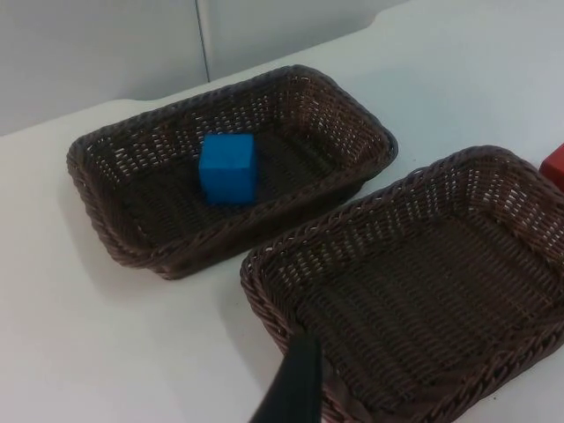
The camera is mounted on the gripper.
(1) Between point <385, 148> and point <467, 285>, how far is it?
(A) 7.6 centimetres
(B) 15.0 centimetres
Solution: (B) 15.0 centimetres
(2) Depth reading at point <419, 329>?
(A) 22.7 centimetres
(B) 5.6 centimetres
(C) 45.7 centimetres
(D) 11.3 centimetres
Solution: (C) 45.7 centimetres
(3) Depth to point <307, 180>, please.
(A) 57.6 centimetres
(B) 29.2 centimetres
Solution: (A) 57.6 centimetres
(4) How much farther from the viewer is point <257, 97> than point <467, 285>?
(A) 12.5 centimetres
(B) 23.8 centimetres
Solution: (A) 12.5 centimetres
(5) Point <385, 148> vs point <399, 89>, which is nearer the lens?
(A) point <399, 89>
(B) point <385, 148>
Solution: (B) point <385, 148>
(6) What's the z-distance of point <378, 161> from the camera?
(A) 51.7 centimetres
(B) 25.1 centimetres
(C) 106.7 centimetres
(D) 220.0 centimetres
Solution: (A) 51.7 centimetres
(7) what is distance between point <419, 329> and point <399, 89>
(A) 9.0 centimetres
(B) 18.2 centimetres
(C) 36.8 centimetres
(D) 4.4 centimetres
Solution: (C) 36.8 centimetres
